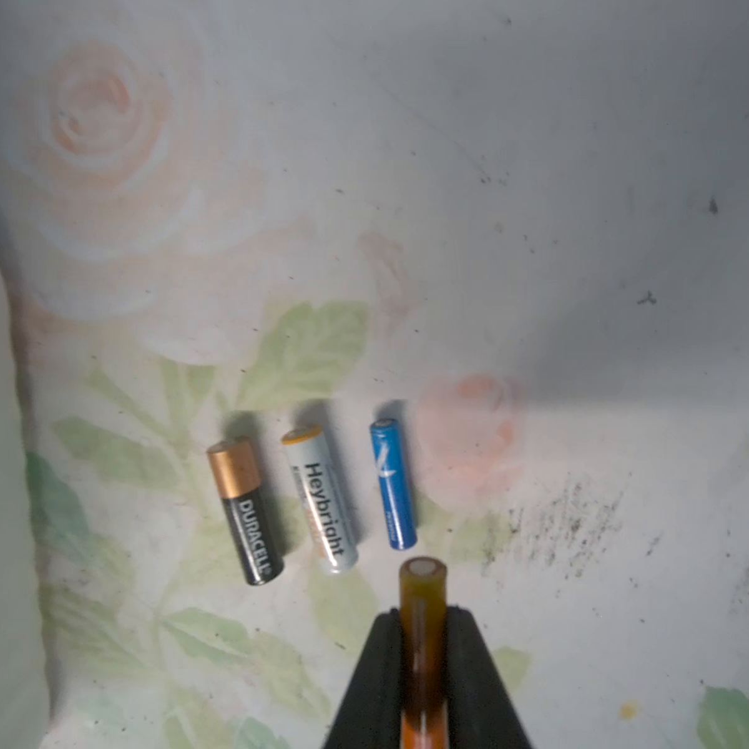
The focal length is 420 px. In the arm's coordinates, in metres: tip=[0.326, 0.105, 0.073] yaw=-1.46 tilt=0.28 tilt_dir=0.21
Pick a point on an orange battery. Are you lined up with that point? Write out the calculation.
Orange battery: at (423, 583)
Spot straight below the gripper: (412, 624)
Error right in the image ≈ 0.003 m
Error up in the image ≈ 0.014 m
Image right, in the arm's axes = (cos(yaw), sin(yaw)) = (cos(-1.46), sin(-1.46)) = (0.111, -0.994)
Image up, in the arm's axes = (-sin(yaw), cos(yaw)) = (0.994, 0.111)
Move = error right · image right + error up · image up = 0.003 · (0.111, -0.994) + 0.014 · (0.994, 0.111) = (0.014, -0.001) m
Goal = tip + move = (0.326, 0.105) + (0.014, -0.001) = (0.340, 0.104) m
Distance to move = √(0.014² + (-0.001)²) = 0.014 m
Lined up (within 0.02 m)? 0.014 < 0.02, so yes
